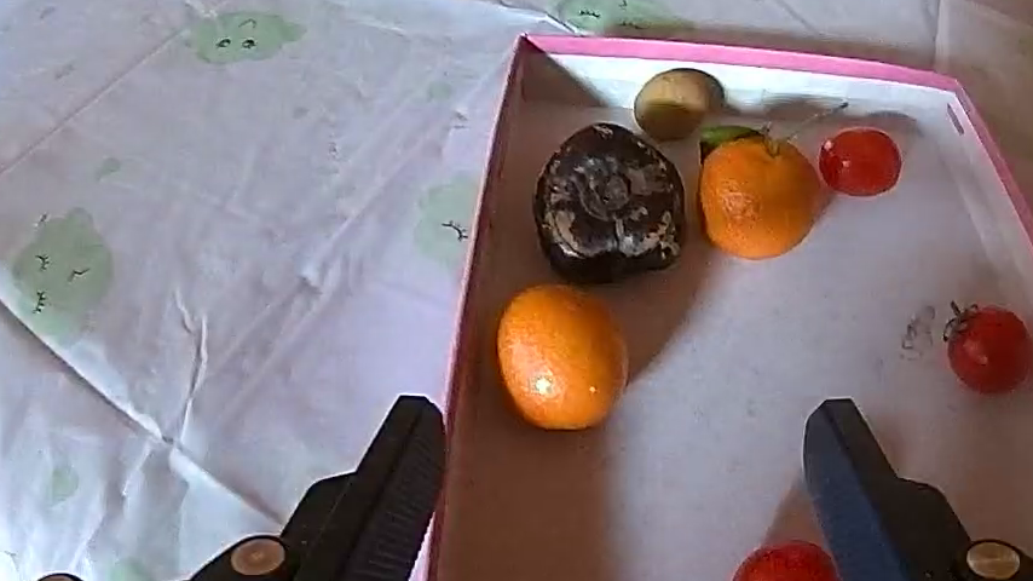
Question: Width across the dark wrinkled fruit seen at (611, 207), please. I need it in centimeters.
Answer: 4.7 centimeters wide.

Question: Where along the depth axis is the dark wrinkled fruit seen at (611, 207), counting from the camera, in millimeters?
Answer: It's about 229 millimeters away.

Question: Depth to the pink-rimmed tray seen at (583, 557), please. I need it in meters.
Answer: Around 0.176 meters.

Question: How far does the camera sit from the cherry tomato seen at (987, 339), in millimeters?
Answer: It's roughly 209 millimeters from the lens.

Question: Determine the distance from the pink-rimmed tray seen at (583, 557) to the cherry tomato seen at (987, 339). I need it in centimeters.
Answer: Just about 13.7 centimeters.

